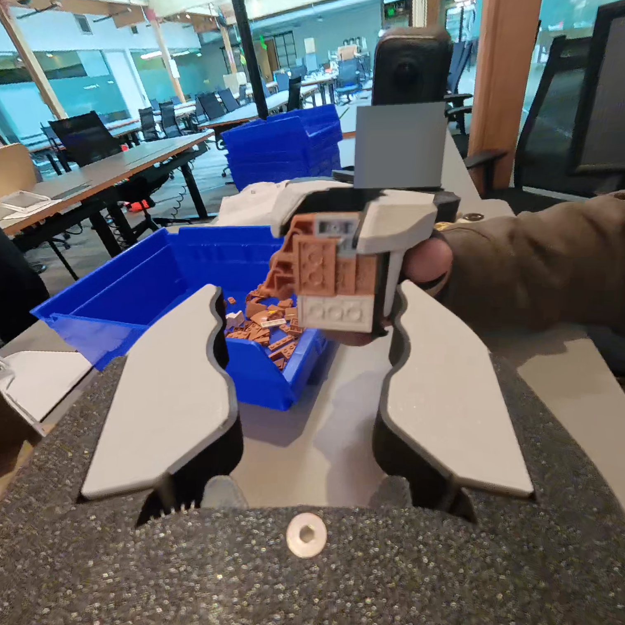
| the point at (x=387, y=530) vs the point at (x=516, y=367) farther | The point at (x=516, y=367) |
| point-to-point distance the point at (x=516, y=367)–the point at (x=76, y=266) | 136.2 in |
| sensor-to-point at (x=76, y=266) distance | 113.7 in |
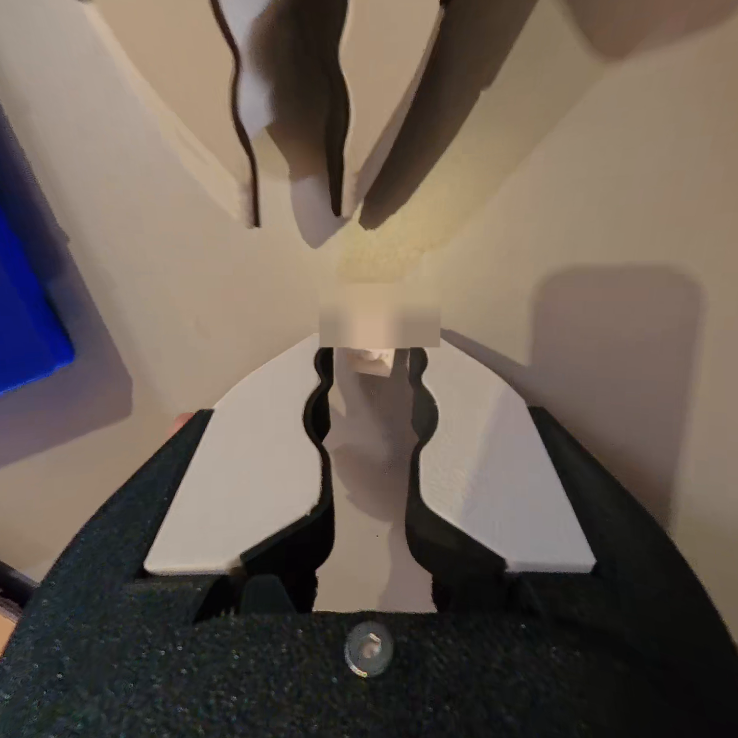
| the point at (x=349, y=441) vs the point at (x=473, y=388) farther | The point at (x=349, y=441) |
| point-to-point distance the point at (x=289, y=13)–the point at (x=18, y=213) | 5.8 in |
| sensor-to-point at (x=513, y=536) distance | 2.6 in |
